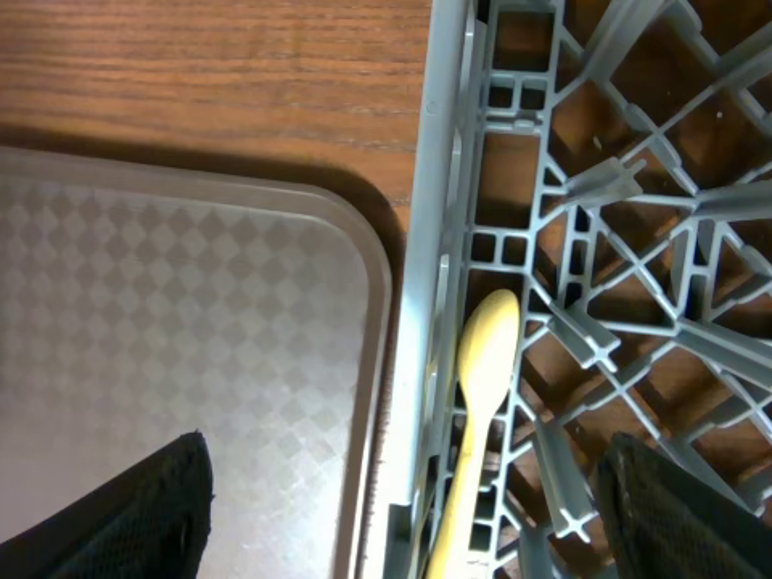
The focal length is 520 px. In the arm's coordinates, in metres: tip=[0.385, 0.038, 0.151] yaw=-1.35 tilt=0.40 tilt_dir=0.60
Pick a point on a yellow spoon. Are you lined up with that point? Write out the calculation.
Yellow spoon: at (488, 348)
Spot straight below the gripper: (430, 392)
Gap right in the image ≈ 0.017 m
Gap up in the image ≈ 0.003 m
Image right, in the arm's axes = (cos(yaw), sin(yaw)) = (cos(-1.35), sin(-1.35)) = (0.219, -0.976)
Image up, in the arm's axes = (-sin(yaw), cos(yaw)) = (0.976, 0.219)
Move = gap right · image right + gap up · image up = 0.017 · (0.219, -0.976) + 0.003 · (0.976, 0.219) = (0.007, -0.016) m
Target = tip + move = (0.385, 0.038) + (0.007, -0.016) = (0.392, 0.022) m
Distance to move = √(0.007² + (-0.016)²) = 0.017 m
Lined up (within 0.02 m)? 0.017 < 0.02, so yes
